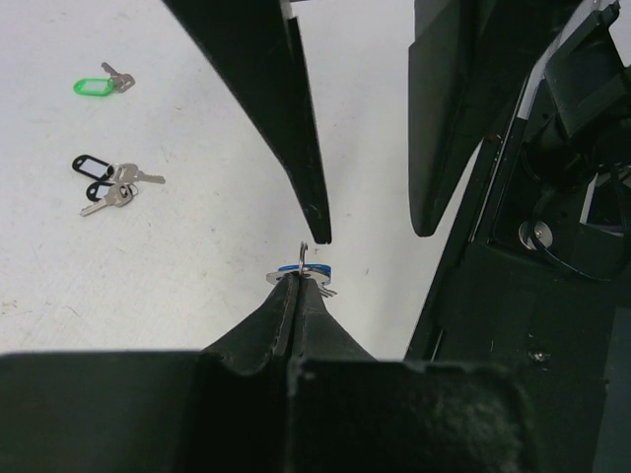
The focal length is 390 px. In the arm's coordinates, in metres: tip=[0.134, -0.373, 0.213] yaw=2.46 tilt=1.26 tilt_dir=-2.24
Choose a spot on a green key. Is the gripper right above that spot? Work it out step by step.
Green key: at (100, 88)
Spot straight below the gripper: (316, 345)
Error right in the image ≈ -0.248 m
Error up in the image ≈ 0.277 m
Image right, in the arm's axes = (cos(yaw), sin(yaw)) = (cos(2.46), sin(2.46)) = (-0.777, 0.630)
Image up, in the arm's axes = (-sin(yaw), cos(yaw)) = (-0.630, -0.777)
Move = error right × image right + error up × image up = -0.248 × (-0.777, 0.630) + 0.277 × (-0.630, -0.777) = (0.018, -0.371) m
New position = tip + move = (0.134, -0.373) + (0.018, -0.371) = (0.152, -0.744) m
Length of the move = √(0.018² + (-0.371)²) = 0.371 m
Lined up (within 0.02 m)? 0.371 ≥ 0.02, so no
